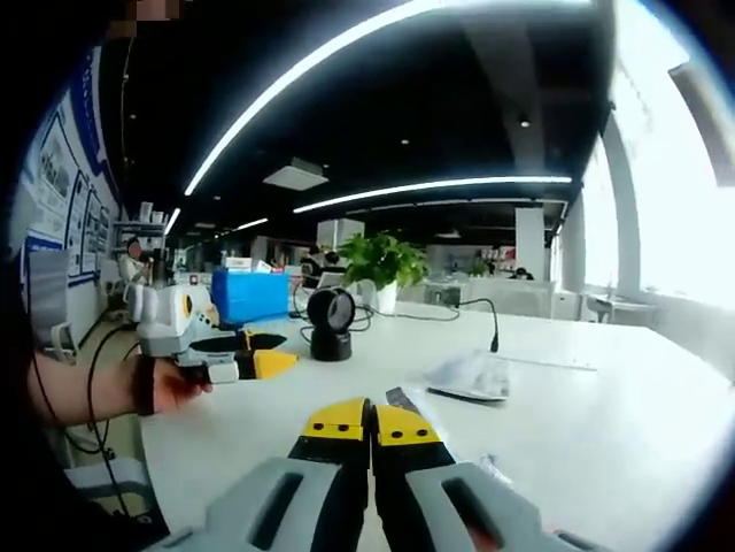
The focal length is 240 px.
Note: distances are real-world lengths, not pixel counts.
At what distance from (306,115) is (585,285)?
4765 millimetres

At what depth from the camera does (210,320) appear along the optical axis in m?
0.503

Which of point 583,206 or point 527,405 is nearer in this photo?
point 527,405

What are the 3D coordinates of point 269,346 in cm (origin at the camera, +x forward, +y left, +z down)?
(28.2, 14.5, 8.1)

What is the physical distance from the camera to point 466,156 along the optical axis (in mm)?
3197

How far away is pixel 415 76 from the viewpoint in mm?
1749

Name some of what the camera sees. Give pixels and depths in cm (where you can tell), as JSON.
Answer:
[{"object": "broad white desk", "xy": [598, 426]}, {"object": "blue plastic crate", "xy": [250, 294], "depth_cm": 63.0}, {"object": "leafy green potted plant", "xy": [379, 268], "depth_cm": 91.1}, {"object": "stand", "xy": [332, 322], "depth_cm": 43.2}, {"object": "thin black gooseneck microphone", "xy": [495, 342], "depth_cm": 48.9}]

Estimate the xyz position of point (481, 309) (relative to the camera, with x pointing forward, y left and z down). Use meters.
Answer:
(1.140, -0.497, 0.131)

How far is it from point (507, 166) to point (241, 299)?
13.182 feet

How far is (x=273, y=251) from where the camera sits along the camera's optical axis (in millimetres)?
5409

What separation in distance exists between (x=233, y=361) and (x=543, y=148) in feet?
12.643

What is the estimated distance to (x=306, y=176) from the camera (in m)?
3.782

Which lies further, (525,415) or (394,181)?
(394,181)

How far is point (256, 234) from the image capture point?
537.4 centimetres

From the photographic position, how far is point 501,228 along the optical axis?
5106 mm

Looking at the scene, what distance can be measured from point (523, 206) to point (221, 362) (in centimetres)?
554.5

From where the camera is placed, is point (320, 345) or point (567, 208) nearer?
point (320, 345)

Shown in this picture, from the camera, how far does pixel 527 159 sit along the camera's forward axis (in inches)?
111.78
